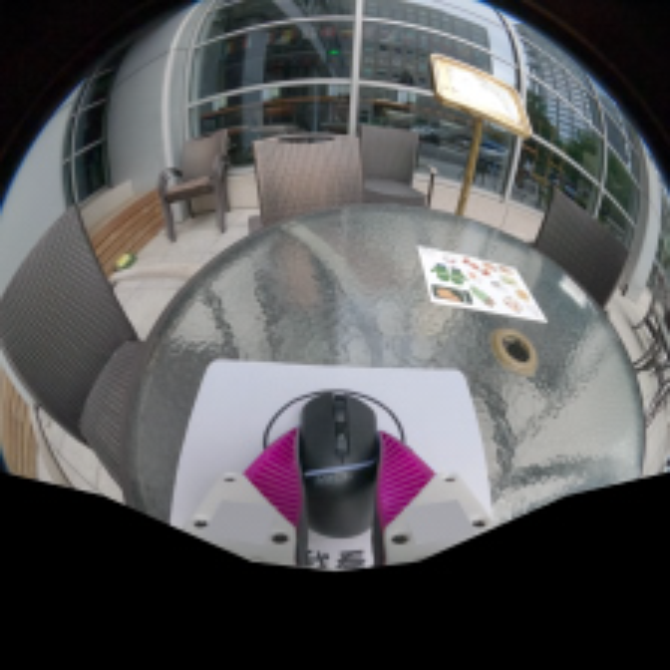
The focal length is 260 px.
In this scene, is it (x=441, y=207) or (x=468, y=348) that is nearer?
(x=468, y=348)

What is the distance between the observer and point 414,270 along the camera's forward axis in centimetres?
37.9

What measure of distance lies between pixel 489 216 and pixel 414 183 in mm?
963

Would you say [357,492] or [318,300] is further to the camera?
[318,300]

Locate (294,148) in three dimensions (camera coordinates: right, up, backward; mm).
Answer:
(-180, 821, -928)

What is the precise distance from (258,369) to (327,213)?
0.396 meters

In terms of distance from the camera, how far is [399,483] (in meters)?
0.098

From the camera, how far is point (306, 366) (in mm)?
256

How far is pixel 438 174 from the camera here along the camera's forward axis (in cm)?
231.8

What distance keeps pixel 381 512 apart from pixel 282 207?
3.843 feet

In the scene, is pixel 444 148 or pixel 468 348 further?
pixel 444 148

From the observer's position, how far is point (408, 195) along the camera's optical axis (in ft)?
5.729

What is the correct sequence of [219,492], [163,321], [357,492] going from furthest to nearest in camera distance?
[163,321] > [357,492] > [219,492]

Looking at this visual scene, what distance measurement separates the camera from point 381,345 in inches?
10.93

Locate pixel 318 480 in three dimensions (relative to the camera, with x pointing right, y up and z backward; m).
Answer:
(-0.009, -0.073, -0.117)

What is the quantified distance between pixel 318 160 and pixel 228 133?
228.7 centimetres

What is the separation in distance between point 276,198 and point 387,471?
115.2 cm

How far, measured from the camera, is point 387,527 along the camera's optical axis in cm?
6.8

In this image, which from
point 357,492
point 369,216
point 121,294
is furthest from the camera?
point 121,294

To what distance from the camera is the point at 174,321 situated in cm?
29.5

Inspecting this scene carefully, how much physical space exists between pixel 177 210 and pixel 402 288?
3.079 metres

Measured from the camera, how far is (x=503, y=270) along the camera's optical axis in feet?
1.328

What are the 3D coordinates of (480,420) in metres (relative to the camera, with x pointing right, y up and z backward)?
(0.140, -0.084, -0.216)
